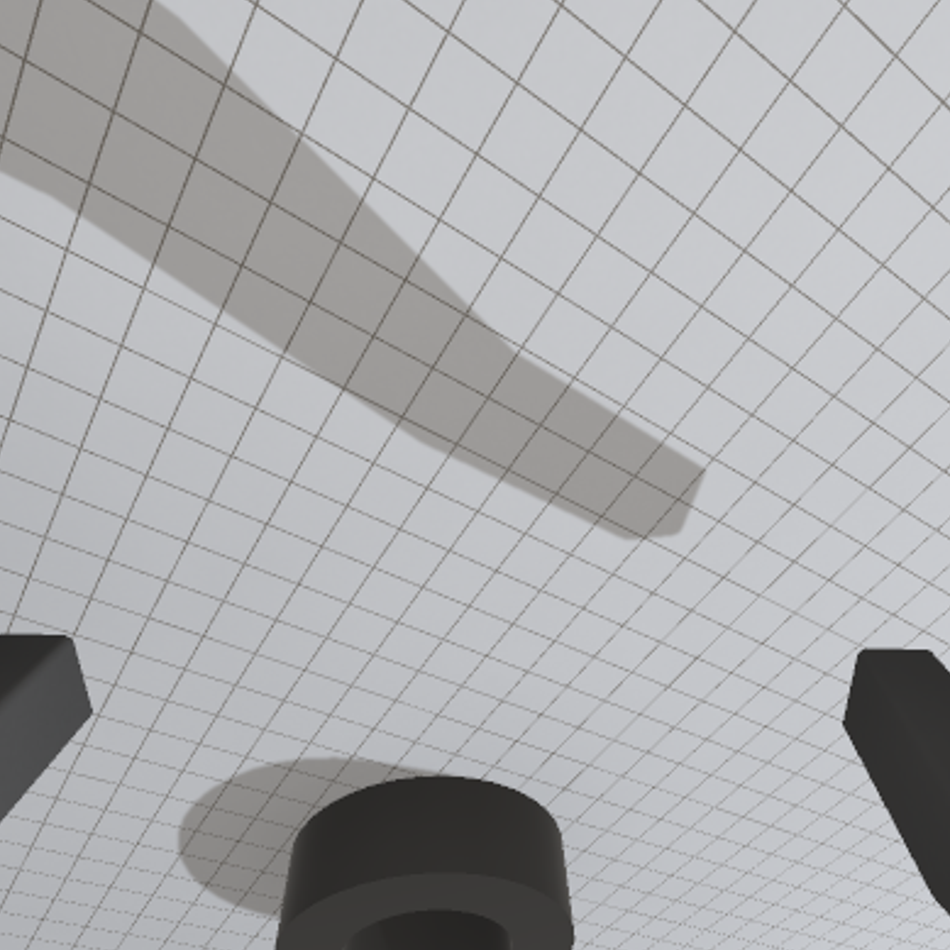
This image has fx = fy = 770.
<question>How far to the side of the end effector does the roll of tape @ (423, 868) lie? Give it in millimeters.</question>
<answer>11 mm to the left</answer>
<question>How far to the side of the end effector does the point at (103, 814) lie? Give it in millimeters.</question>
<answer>71 mm to the left</answer>
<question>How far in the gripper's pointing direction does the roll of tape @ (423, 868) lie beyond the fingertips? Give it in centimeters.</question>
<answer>Approximately 1.0 cm</answer>
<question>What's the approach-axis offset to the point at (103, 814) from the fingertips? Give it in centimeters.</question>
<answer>Approximately 2.2 cm</answer>
